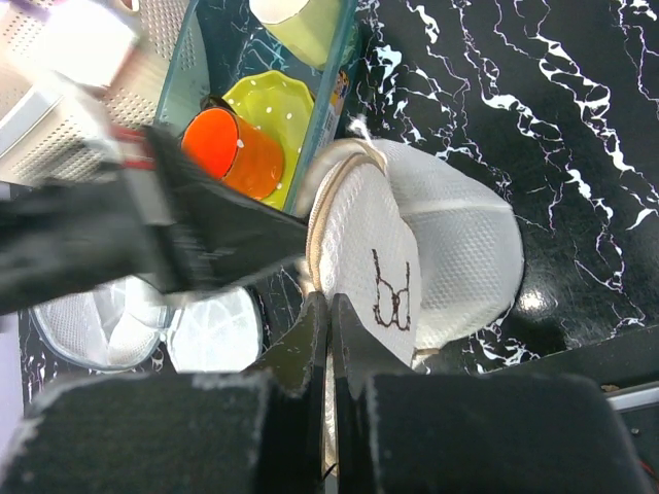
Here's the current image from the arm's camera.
Where in the image can you see an orange cup?
Answer:
(232, 151)
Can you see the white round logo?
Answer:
no
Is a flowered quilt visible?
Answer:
no
Point to the logo.
Answer:
(390, 290)
